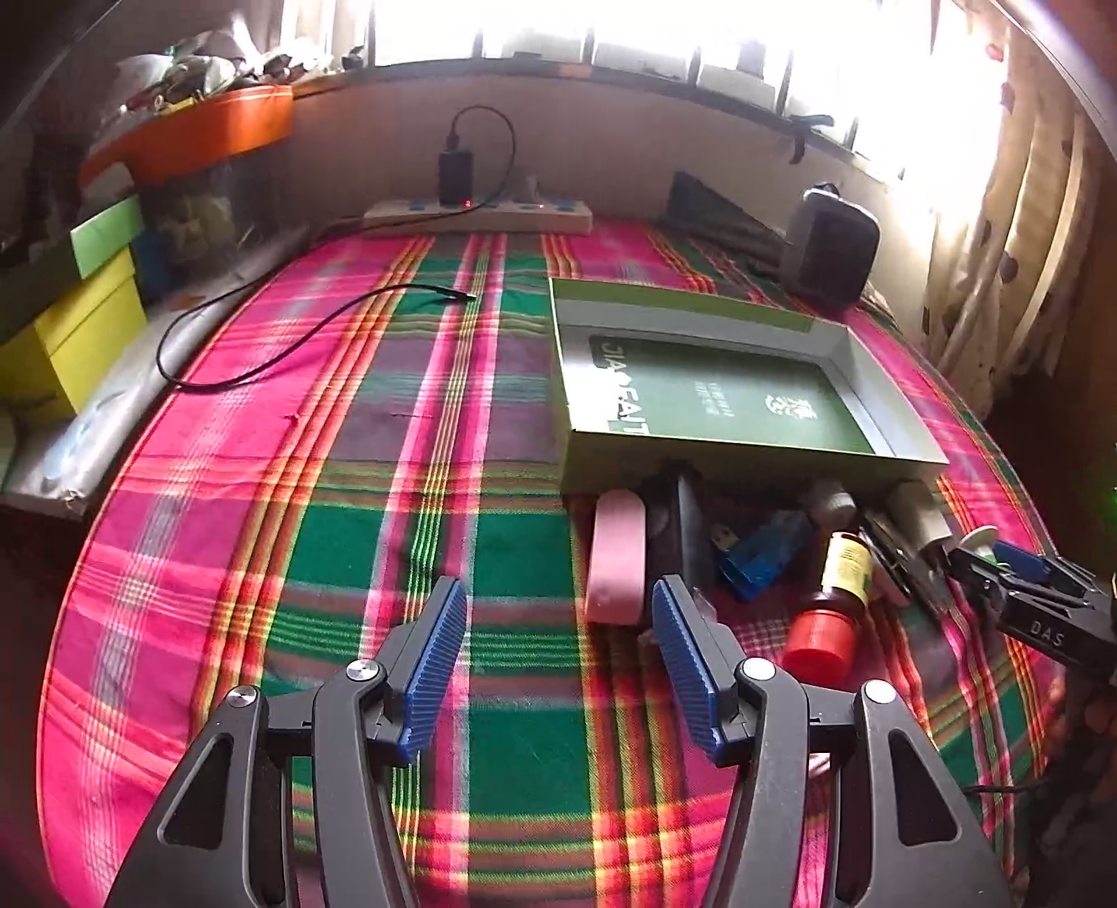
How wide does the pink case at pixel column 614, row 587 measure in centimeters? Number only.
Answer:
1.9
Please tell me the depth of the green box at pixel column 762, row 395 as seen from the camera. [centimeters] Number only.
Answer:
24.9
How far is the pink case at pixel column 614, row 587 from where the picture was taken in centimeters? Number only.
Answer:
13.3
